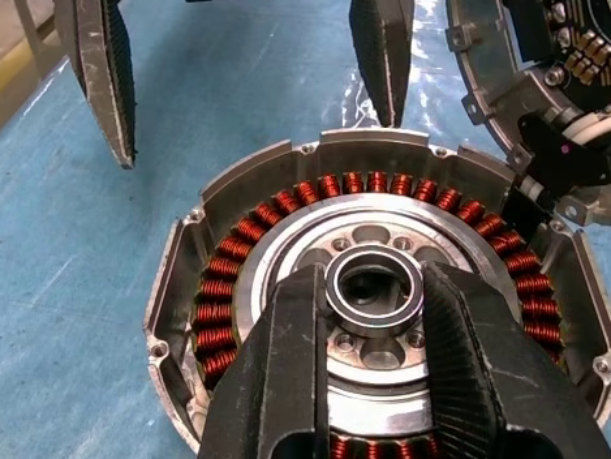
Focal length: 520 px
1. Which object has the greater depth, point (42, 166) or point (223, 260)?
Point (42, 166)
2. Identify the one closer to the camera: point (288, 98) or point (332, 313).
Point (332, 313)
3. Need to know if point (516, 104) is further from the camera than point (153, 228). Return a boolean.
False
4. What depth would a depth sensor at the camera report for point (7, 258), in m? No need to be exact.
0.15 meters
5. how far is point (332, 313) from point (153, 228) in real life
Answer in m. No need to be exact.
0.08 meters
